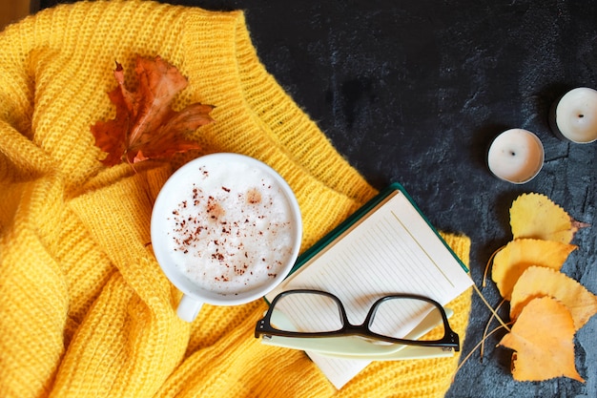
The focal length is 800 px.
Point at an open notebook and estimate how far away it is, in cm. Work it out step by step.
Pixel: (378, 265)
Opposite edges: (307, 351), (433, 227)
Size in pixels = sqrt((433 - 307)**2 + (351 - 227)**2) = 177 px
True size ~ 12.2 cm
Depth = focal length * true size / size in pixels = 800 * 12.2 / 177 = 55.1 cm
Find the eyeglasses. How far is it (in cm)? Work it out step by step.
Pixel: (358, 339)
Opposite edges: (258, 322), (457, 335)
Size in pixels = sqrt((457 - 258)**2 + (335 - 322)**2) = 199 px
True size ~ 13.6 cm
Depth = focal length * true size / size in pixels = 800 * 13.6 / 199 = 54.7 cm
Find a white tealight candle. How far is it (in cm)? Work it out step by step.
Pixel: (516, 156)
Opposite edges: (488, 165), (542, 147)
Size in pixels = sqrt((542 - 488)**2 + (165 - 147)**2) = 57 px
True size ~ 4.1 cm
Depth = focal length * true size / size in pixels = 800 * 4.1 / 57 = 57.5 cm
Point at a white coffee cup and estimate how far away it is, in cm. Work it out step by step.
Pixel: (235, 244)
Opposite edges: (187, 321), (254, 158)
Size in pixels = sqrt((254 - 187)**2 + (321 - 158)**2) = 176 px
True size ~ 10.8 cm
Depth = focal length * true size / size in pixels = 800 * 10.8 / 176 = 49.1 cm
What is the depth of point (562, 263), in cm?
58.2
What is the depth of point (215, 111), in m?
0.555
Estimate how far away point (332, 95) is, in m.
0.579
